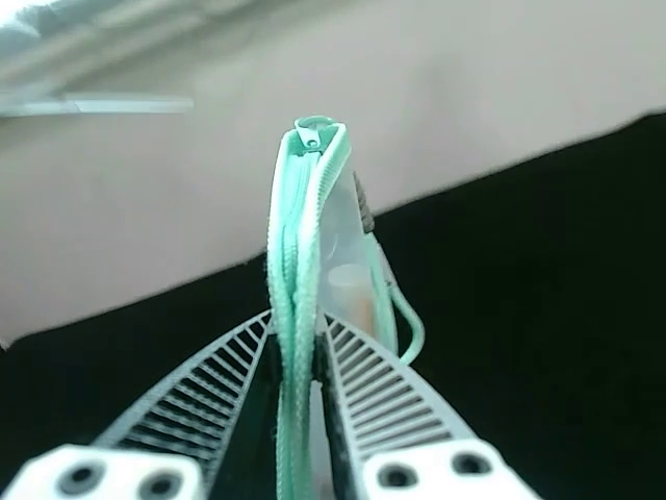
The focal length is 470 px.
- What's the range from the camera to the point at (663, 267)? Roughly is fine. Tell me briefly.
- It's 14 in away.
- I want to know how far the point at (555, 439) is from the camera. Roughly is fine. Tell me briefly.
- 11 in or so.
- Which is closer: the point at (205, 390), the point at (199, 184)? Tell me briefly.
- The point at (205, 390), it seems.
